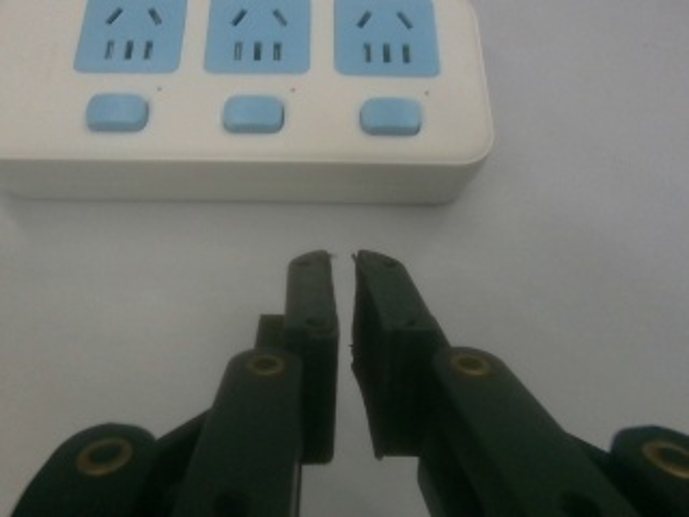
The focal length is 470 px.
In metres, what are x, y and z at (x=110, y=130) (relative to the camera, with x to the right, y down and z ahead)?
(-0.071, -0.039, 0.136)

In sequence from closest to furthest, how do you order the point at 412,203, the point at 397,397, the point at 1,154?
the point at 397,397 < the point at 1,154 < the point at 412,203

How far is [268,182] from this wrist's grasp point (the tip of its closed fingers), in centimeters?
5.3

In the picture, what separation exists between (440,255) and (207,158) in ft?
0.275

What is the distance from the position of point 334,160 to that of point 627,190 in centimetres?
11.4

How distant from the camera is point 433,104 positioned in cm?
15.1

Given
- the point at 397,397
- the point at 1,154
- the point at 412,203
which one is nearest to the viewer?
the point at 397,397

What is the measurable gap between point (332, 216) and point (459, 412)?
111 mm

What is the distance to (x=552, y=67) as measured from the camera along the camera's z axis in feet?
0.649

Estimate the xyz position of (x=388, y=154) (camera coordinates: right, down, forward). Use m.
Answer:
(0.013, -0.032, 0.143)

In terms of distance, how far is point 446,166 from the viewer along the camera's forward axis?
0.146 metres

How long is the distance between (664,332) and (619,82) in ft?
0.332

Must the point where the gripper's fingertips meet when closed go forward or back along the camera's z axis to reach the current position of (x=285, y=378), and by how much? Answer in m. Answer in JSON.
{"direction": "back", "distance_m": 0.047}

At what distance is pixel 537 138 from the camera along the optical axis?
0.185 metres

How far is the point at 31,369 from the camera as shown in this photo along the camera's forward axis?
138 millimetres

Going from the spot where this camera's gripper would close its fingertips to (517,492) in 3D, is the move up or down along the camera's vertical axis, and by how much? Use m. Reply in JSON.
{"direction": "down", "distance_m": 0.018}

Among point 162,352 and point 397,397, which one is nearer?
point 397,397

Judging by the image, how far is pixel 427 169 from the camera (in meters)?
0.147

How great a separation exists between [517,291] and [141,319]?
126mm

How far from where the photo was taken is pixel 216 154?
5.41 inches

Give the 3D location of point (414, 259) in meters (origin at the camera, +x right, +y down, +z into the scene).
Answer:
(0.024, 0.000, 0.164)

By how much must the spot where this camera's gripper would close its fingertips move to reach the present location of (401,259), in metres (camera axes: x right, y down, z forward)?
(0.021, -0.006, 0.051)

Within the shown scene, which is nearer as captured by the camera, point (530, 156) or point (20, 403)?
point (20, 403)

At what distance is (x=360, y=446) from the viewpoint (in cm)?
14.2

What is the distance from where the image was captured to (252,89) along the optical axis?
14.6cm

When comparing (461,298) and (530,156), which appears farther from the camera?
(530,156)
